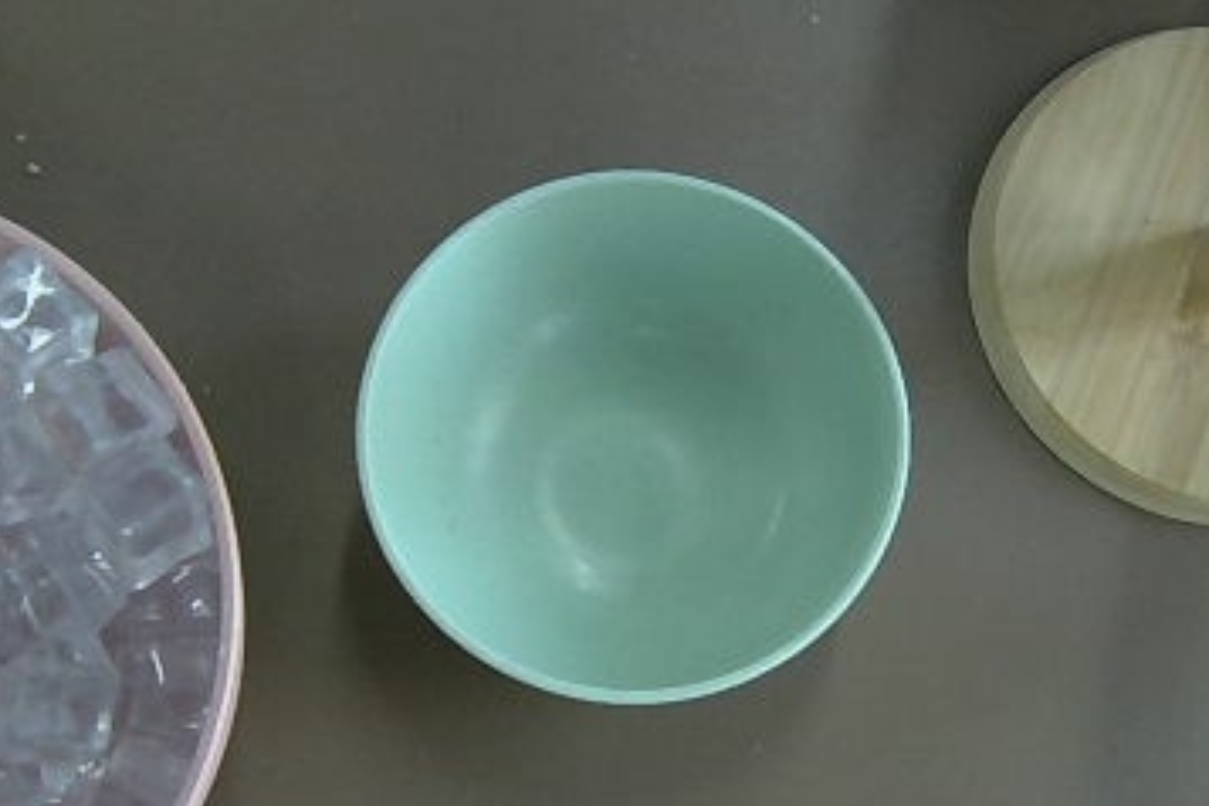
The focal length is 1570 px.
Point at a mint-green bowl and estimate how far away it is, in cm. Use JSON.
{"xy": [638, 425], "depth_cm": 42.9}
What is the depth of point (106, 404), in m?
0.341
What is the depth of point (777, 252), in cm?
39.9
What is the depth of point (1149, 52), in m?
0.461
